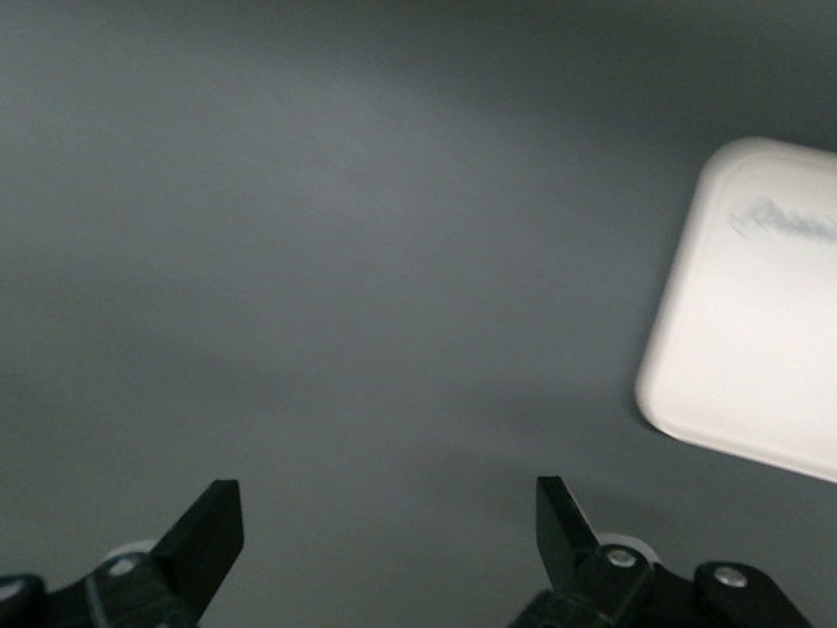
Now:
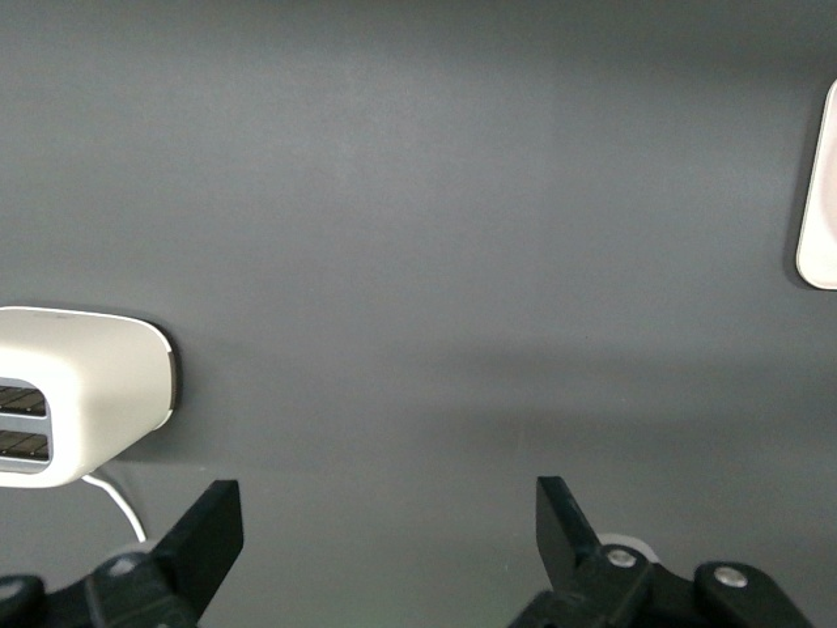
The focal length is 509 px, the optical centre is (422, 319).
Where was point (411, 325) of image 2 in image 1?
[149, 360]
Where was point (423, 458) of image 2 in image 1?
[140, 529]
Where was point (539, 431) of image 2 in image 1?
[282, 531]
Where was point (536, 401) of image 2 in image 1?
[284, 492]
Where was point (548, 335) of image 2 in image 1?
[308, 412]
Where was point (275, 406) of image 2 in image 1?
out of view
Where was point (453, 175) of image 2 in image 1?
[222, 187]
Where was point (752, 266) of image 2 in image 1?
[582, 381]
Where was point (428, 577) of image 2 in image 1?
out of view
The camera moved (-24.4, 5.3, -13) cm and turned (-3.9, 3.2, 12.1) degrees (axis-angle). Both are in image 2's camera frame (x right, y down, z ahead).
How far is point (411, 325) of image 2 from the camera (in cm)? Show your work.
Same point in image 1: (149, 360)
Lens distortion: small
Without the rotation = (149, 360) rotated by (3.9, -3.2, -12.1) degrees = (125, 387)
Shift in x = 125 − 411 = -286 px
Pixels from centre = 125 − 422 = -297 px
Depth = (focal length × move right − pixels from centre × move ahead) ÷ shift = (509 × (-24.4) − (-297) × (-13)) ÷ (-286) = (-12419.6 − 3861) ÷ (-286) = -16280.6 ÷ (-286) = 56.9 cm
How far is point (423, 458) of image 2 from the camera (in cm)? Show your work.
Same point in image 1: (140, 529)
Lens distortion: small
Without the rotation = (140, 529) rotated by (3.9, -3.2, -12.1) degrees = (158, 552)
Shift in x = 158 − 423 = -265 px
Pixels from centre = 158 − 422 = -264 px
Depth = (focal length × move right − pixels from centre × move ahead) ÷ shift = (509 × (-24.4) − (-264) × (-13)) ÷ (-265) = (-12419.6 − 3432) ÷ (-265) = -15851.6 ÷ (-265) = 59.8 cm
